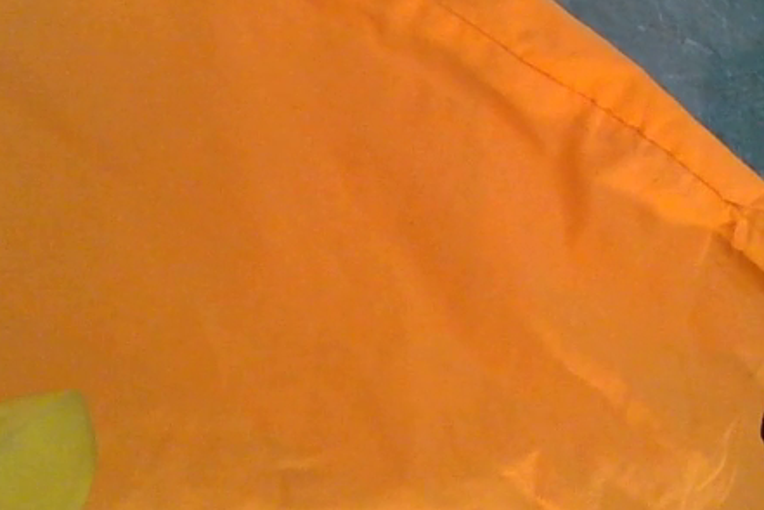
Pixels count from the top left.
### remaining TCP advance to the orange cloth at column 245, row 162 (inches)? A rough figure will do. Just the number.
6

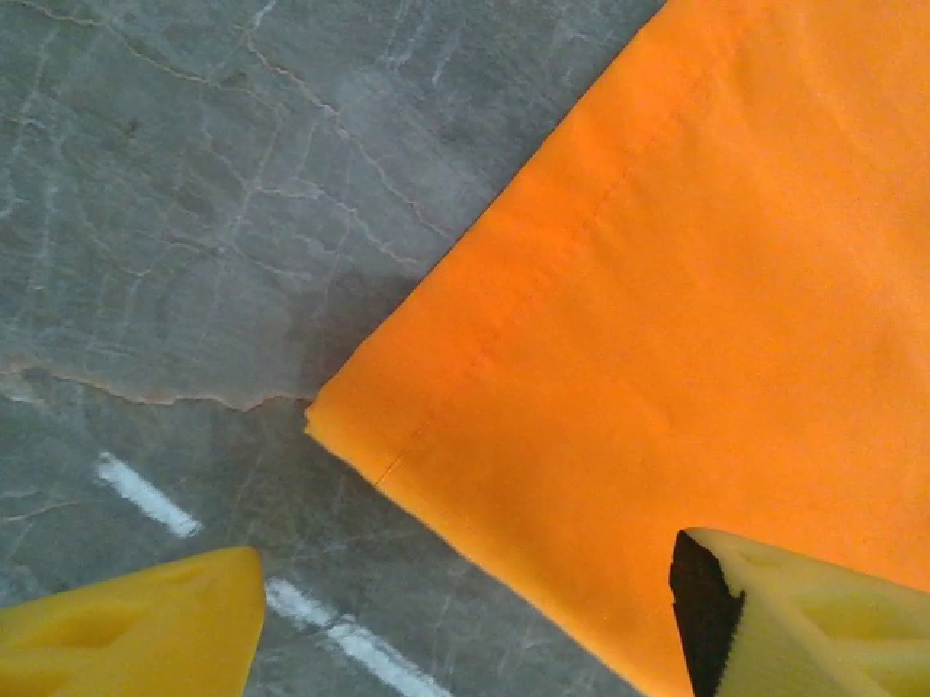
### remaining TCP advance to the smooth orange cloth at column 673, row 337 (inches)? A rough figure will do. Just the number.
2

